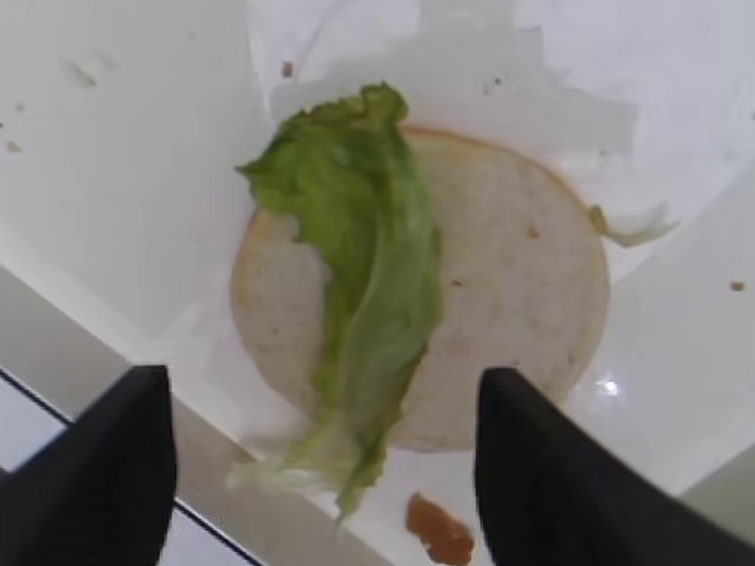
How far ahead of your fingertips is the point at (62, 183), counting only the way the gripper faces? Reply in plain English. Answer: The point at (62, 183) is 3.8 inches ahead.
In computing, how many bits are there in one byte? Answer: Eight bits
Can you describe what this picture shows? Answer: A gripper's two dark fingers are over a piece of green lettuce lying across a pale, round, flat piece of food, with small scraps scattered around it.
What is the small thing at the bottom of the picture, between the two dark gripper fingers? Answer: It is a small reddish-brown scrap, probably a bit of food.
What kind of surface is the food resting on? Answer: A white, crumb-strewn surface
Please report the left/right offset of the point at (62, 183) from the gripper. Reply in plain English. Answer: Just about 2.8 inches to the left.
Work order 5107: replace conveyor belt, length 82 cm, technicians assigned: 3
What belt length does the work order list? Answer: The work order lists a belt length of 82 cm.
